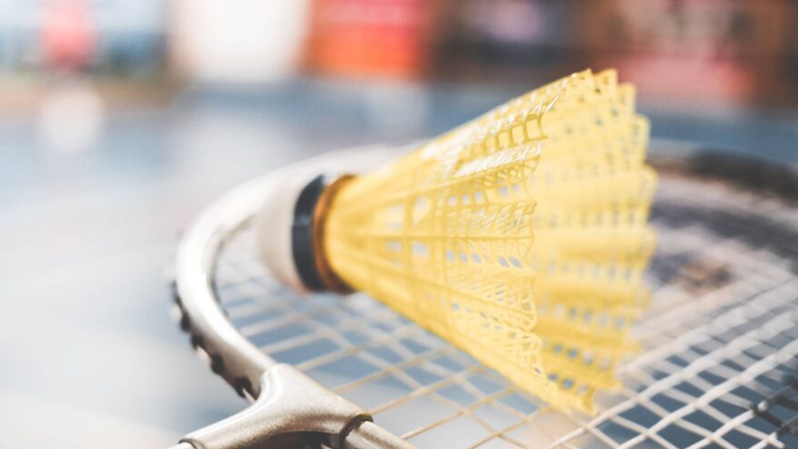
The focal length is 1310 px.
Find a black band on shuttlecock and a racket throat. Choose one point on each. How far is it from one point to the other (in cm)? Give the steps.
Black band on shuttlecock: pixel (312, 235), depth ≈ 28.5 cm
Racket throat: pixel (278, 429), depth ≈ 23.4 cm
Gap in the image plane ≈ 3.8 cm
Depth gap = 28.5 − 23.4 = 5.1 cm
Straight-line distance = √(gap in the image plane² + depth gap²) = √(3.8² + 5.1²) = 6.4 cm
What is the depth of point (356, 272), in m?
0.292
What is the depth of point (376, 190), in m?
0.292
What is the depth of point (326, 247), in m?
0.289
